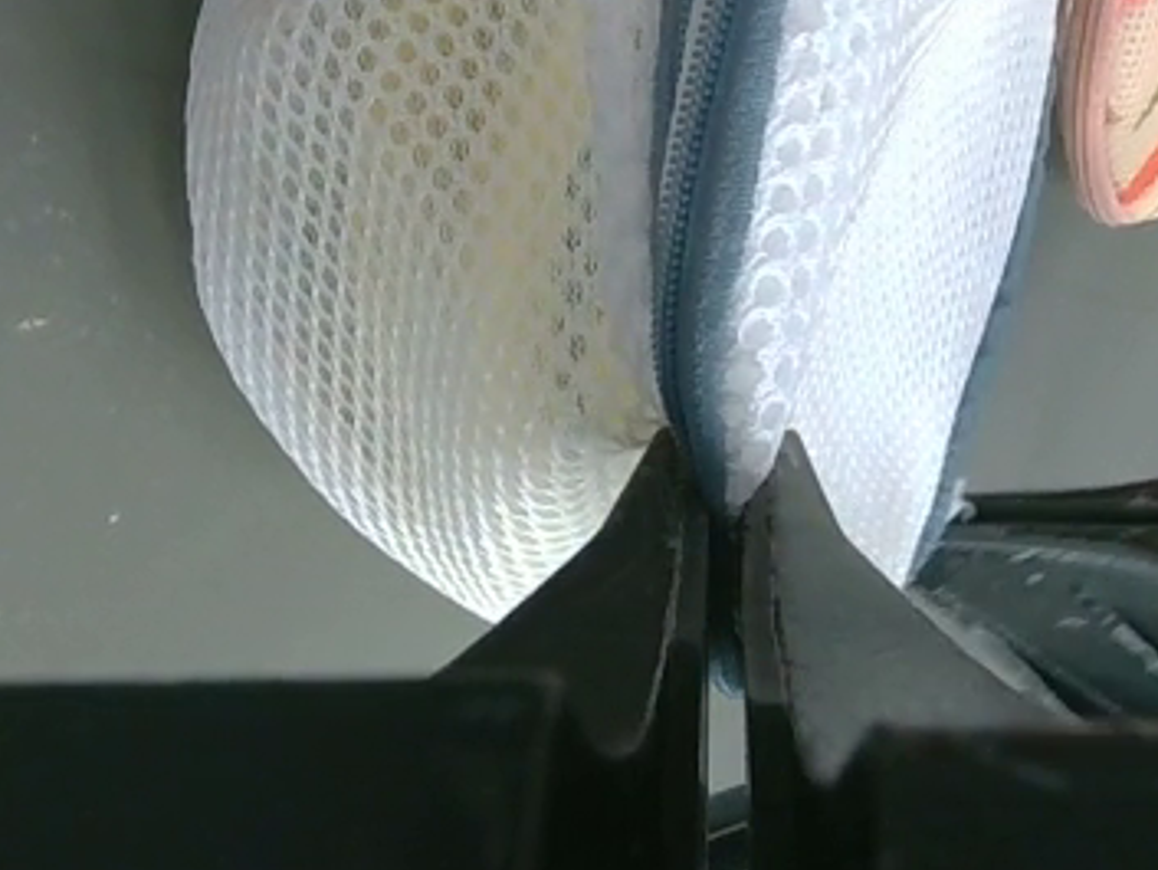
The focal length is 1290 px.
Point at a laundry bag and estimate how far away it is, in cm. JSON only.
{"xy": [618, 113], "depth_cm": 12.9}
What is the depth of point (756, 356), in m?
0.122
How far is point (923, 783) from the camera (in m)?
0.033
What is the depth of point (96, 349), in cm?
19.7
